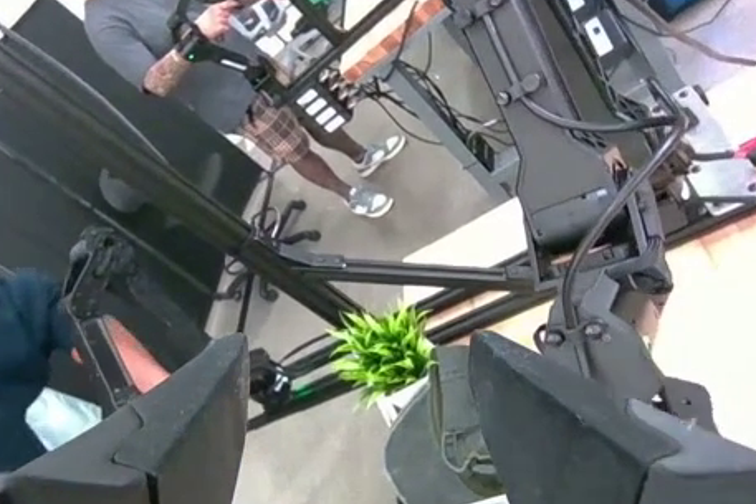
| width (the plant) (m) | 0.1 |
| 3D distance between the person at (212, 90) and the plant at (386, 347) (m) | 1.6 |
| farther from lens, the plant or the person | person |
